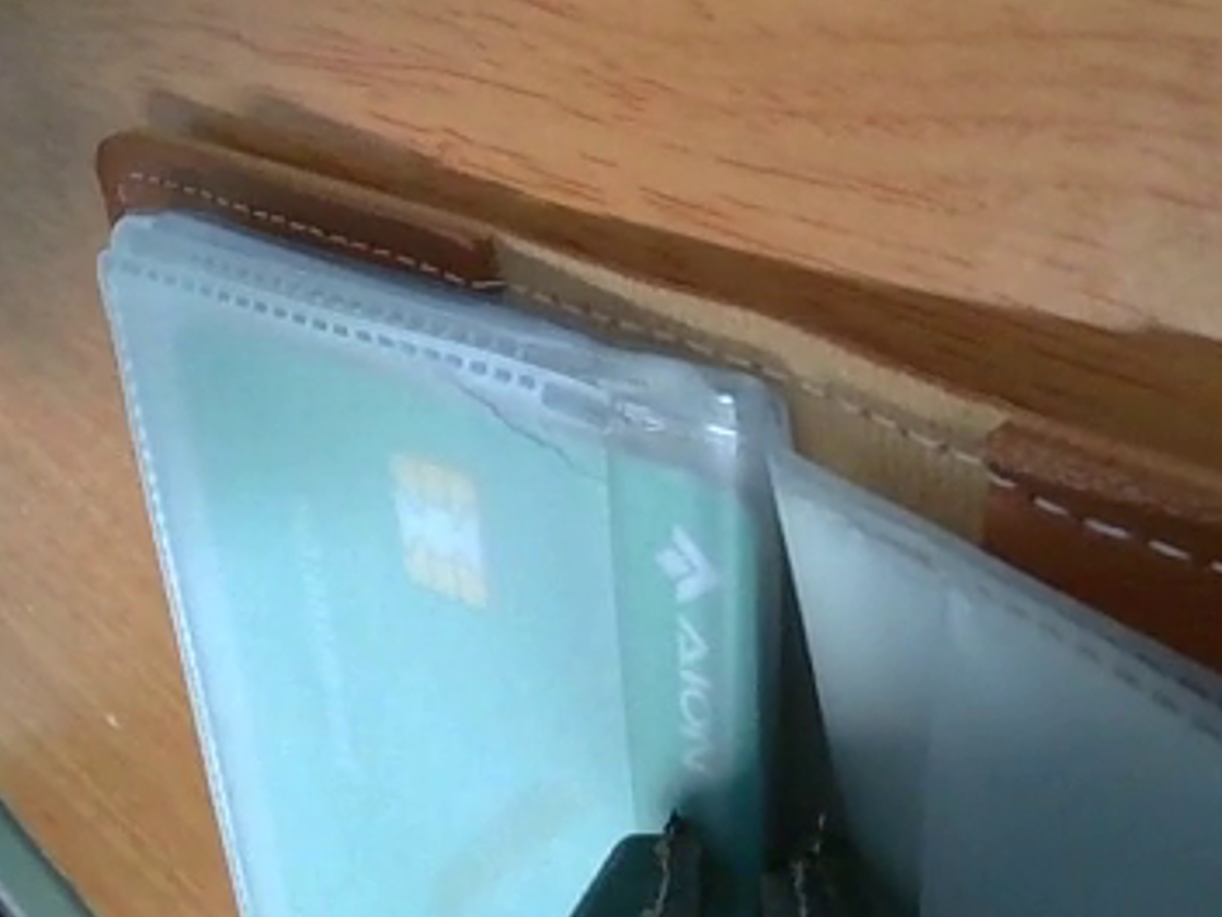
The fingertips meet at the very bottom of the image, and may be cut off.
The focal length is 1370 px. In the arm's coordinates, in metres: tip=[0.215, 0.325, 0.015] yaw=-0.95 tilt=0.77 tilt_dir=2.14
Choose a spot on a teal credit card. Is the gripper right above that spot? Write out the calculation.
Teal credit card: at (470, 560)
Where the gripper would land: (735, 904)
Offset right in the picture ≈ -0.020 m
Offset up in the picture ≈ 0.022 m
Picture right, in the arm's axes = (cos(yaw), sin(yaw)) = (cos(-0.95), sin(-0.95)) = (0.582, -0.813)
Picture up, in the arm's axes = (-sin(yaw), cos(yaw)) = (0.813, 0.582)
Move = offset right × picture right + offset up × picture up = -0.020 × (0.582, -0.813) + 0.022 × (0.813, 0.582) = (0.006, 0.029) m
New position = tip + move = (0.215, 0.325) + (0.006, 0.029) = (0.221, 0.354) m
Distance to move = √(0.006² + 0.029²) = 0.030 m
Lined up (within 0.02 m)? 0.030 ≥ 0.02, so no
